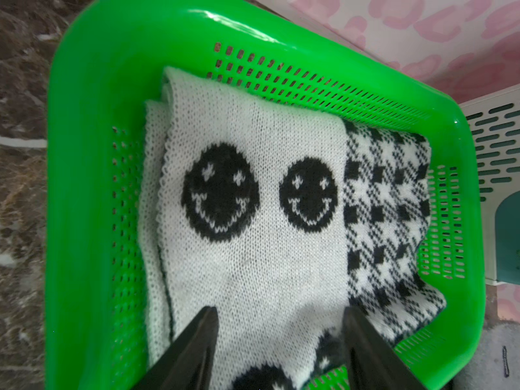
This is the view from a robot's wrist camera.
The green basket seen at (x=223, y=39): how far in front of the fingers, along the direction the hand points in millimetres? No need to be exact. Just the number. 85
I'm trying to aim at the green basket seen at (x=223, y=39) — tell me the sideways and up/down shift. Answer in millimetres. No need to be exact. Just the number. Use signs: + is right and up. (-33, 105)
